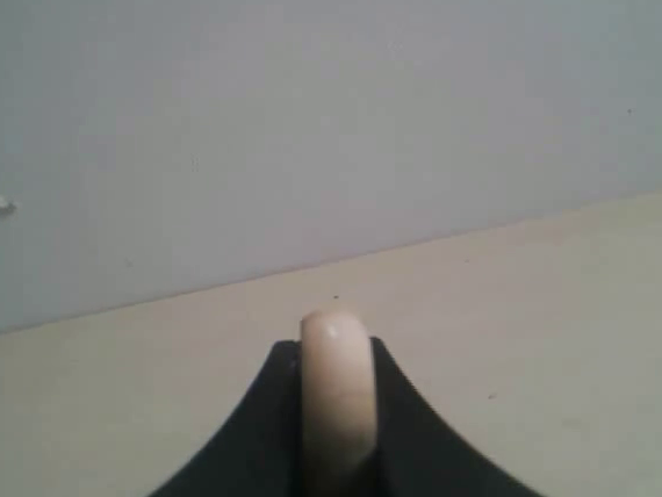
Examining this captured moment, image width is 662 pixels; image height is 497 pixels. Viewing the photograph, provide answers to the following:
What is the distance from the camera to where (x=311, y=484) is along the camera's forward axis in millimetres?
89

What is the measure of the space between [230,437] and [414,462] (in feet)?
0.09

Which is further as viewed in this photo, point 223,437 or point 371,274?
point 371,274

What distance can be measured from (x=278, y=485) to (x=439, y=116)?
1.460 feet

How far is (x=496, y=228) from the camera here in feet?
1.75

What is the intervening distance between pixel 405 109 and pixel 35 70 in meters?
0.30

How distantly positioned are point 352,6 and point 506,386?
295 millimetres

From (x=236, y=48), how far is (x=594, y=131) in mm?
307

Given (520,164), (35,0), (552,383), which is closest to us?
(552,383)

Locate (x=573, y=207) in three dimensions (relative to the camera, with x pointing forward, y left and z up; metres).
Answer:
(0.527, -0.220, 0.038)

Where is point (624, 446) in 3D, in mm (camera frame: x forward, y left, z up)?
(308, -152, -102)

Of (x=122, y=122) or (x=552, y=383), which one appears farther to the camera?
(x=122, y=122)

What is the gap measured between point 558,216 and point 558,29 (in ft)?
0.54

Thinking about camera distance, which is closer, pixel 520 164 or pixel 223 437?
pixel 223 437

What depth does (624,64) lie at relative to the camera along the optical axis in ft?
1.52

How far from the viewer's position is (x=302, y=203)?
51.7cm

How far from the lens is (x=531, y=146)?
49.7 cm

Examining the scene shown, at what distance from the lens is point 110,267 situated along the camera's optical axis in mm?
544

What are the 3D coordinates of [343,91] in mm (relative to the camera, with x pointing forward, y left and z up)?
(469, -10, 130)

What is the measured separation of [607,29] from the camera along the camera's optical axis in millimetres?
449

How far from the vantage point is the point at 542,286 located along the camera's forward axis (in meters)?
0.44

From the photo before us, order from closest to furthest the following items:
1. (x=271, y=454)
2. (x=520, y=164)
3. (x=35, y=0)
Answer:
(x=271, y=454), (x=35, y=0), (x=520, y=164)

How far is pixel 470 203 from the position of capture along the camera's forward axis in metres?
0.52
